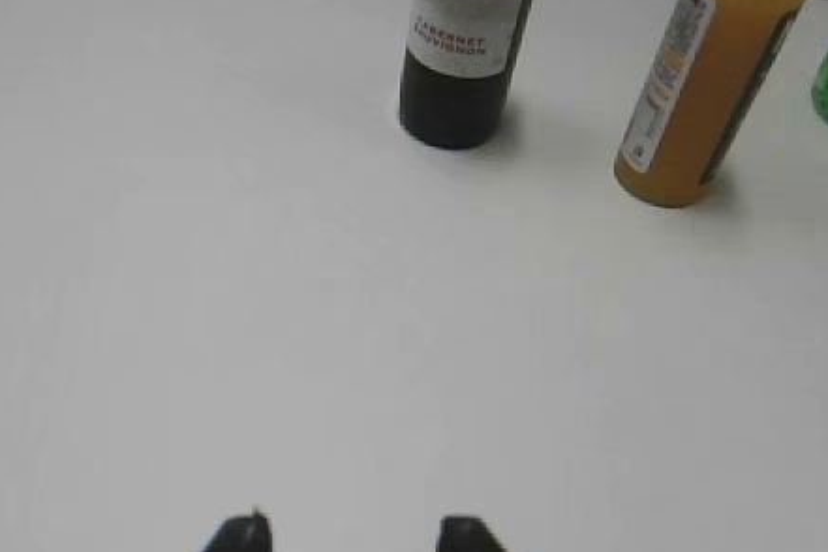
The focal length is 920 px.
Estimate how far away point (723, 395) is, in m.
0.43
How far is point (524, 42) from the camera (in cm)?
61.6
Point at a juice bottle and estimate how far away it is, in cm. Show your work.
Location: (710, 68)
Edges: (665, 28), (764, 77)
Size in pixels = √((764 - 665)² + (77 - 28)²) = 110 px
Real size ≈ 5.3 cm
Depth = focal length · real size / size in pixels = 920 · 5.3 / 110 = 44.3 cm
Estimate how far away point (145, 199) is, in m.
0.50
